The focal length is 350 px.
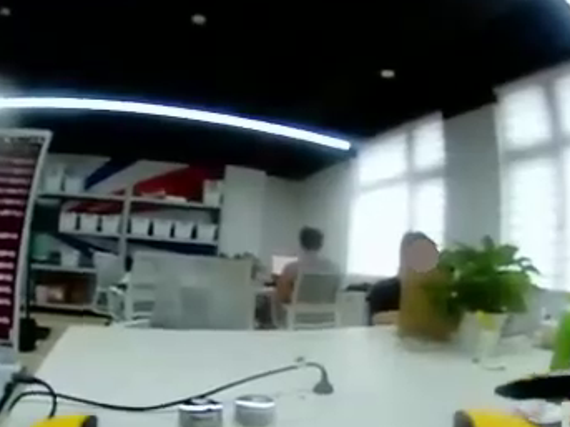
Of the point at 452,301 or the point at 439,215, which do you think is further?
the point at 439,215

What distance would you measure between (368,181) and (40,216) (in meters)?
3.73

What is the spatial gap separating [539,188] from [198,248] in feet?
13.71

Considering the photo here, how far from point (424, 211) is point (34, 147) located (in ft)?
11.22

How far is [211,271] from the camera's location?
1.58 metres

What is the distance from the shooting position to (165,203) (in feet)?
15.48

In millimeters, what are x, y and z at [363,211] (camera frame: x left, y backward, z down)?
(-957, -4219, -33)

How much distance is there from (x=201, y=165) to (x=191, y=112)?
1744mm

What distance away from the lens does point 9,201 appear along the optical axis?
274mm

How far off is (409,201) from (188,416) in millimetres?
3540

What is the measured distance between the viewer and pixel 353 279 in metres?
4.19

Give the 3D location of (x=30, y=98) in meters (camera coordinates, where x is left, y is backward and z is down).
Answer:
(2.515, -2.698, -1.269)

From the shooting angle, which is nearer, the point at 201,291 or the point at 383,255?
the point at 201,291

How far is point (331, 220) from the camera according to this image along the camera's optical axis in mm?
4865

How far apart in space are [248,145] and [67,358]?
4867 millimetres

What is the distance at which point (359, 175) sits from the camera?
4404 mm

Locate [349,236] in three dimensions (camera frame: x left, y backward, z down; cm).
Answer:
(-82.7, -439.8, 28.7)

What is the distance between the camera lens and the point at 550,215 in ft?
6.70

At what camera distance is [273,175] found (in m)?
5.46

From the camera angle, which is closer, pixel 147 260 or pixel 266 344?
pixel 266 344

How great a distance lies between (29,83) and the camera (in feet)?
9.43

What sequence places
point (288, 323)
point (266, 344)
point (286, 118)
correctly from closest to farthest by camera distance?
point (266, 344) < point (288, 323) < point (286, 118)

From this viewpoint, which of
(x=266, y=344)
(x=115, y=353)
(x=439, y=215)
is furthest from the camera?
(x=439, y=215)
